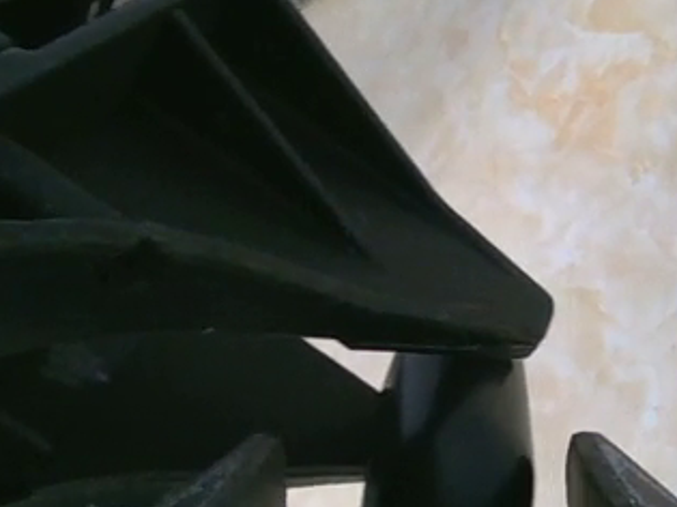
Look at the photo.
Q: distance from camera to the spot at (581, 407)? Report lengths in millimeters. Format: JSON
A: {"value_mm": 299}
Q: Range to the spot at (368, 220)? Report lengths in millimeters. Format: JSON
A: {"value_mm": 151}
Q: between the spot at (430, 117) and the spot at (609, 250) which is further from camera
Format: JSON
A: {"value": "spot at (430, 117)"}
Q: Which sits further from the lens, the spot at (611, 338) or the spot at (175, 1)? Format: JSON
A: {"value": "spot at (611, 338)"}
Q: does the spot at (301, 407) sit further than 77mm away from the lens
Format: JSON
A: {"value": true}
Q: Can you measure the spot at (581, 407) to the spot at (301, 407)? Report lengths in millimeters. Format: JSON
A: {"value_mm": 148}
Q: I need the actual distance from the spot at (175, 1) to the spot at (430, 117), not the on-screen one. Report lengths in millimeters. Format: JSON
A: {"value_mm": 304}
